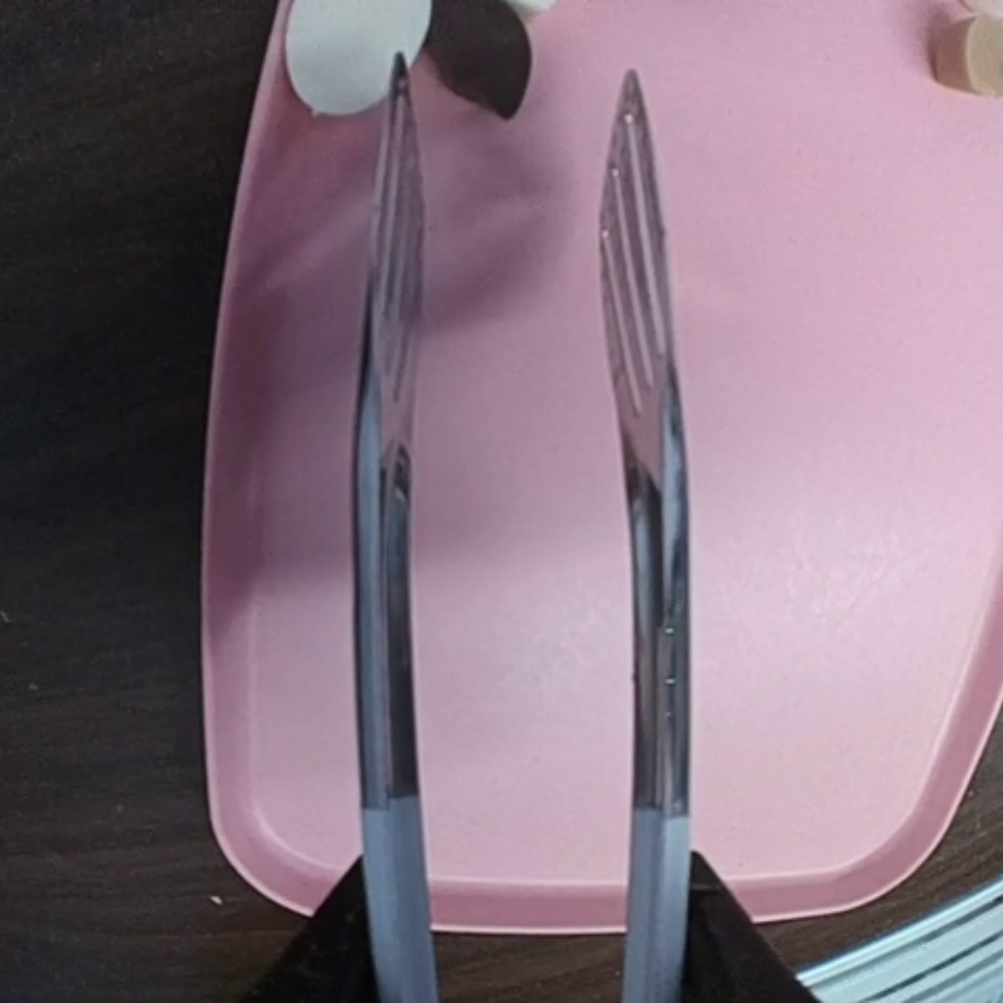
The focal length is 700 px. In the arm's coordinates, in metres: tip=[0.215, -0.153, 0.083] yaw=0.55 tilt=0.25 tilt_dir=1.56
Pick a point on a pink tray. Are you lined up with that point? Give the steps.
Pink tray: at (838, 525)
Going straight down, the gripper lands at: (488, 677)
Error right in the picture ~ 0.089 m
Error up in the picture ~ 0.034 m
Picture right, in the arm's axes = (cos(yaw), sin(yaw)) = (cos(0.55), sin(0.55)) = (0.853, 0.523)
Picture up, in the arm's axes = (-sin(yaw), cos(yaw)) = (-0.523, 0.853)
Move = error right * picture right + error up * picture up = 0.089 * (0.853, 0.523) + 0.034 * (-0.523, 0.853) = (0.058, 0.076) m
Goal = tip + move = (0.215, -0.153) + (0.058, 0.076) = (0.273, -0.077) m
Distance to move = sqrt(0.058**2 + 0.076**2) = 0.096 m
Lined up (within 0.02 m)? 0.096 >= 0.02, so no
